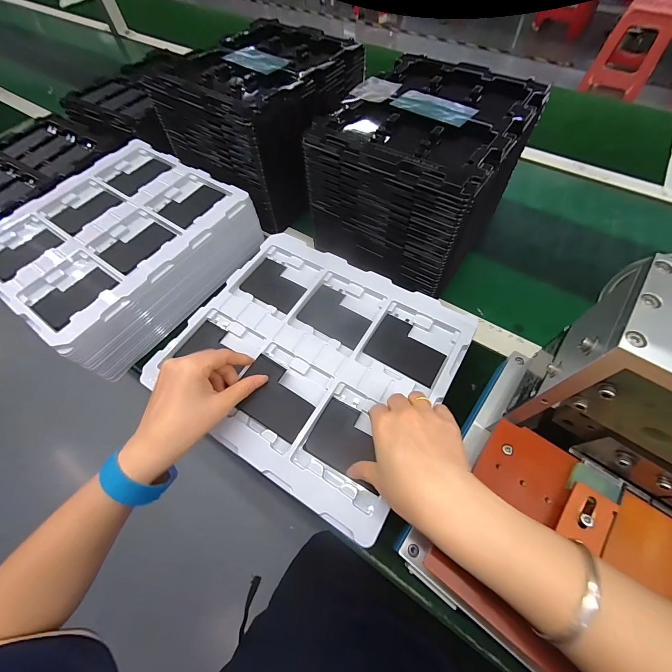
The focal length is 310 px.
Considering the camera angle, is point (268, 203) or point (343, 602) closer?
point (343, 602)

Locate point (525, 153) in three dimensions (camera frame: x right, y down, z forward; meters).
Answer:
(0.380, -0.365, 0.623)

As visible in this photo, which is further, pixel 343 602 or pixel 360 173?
pixel 343 602

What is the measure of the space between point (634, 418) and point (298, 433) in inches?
10.55

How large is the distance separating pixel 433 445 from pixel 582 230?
531 mm

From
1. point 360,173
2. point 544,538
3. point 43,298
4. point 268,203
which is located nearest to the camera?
point 544,538

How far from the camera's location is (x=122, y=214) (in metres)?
0.46

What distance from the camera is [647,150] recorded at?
2.043 ft

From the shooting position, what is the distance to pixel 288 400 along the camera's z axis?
0.34 m

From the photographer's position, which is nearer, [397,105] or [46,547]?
[46,547]

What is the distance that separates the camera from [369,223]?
41.1cm

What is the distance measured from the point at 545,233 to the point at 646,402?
17.69 inches

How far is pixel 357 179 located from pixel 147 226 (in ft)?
1.02

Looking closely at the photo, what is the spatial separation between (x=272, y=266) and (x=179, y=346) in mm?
166

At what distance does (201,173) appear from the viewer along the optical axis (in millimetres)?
498

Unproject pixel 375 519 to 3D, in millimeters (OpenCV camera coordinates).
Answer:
(36, 169, 286)

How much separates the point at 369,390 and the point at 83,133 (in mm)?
704

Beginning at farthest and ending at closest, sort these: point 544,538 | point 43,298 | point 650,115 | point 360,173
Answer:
point 650,115
point 43,298
point 360,173
point 544,538

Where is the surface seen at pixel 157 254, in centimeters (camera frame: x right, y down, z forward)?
(-24.1, -11.0, 42.1)

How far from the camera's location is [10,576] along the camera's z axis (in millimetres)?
255

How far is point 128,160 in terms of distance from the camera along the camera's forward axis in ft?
1.72

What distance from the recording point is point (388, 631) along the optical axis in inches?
15.52

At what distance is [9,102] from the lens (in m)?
0.85
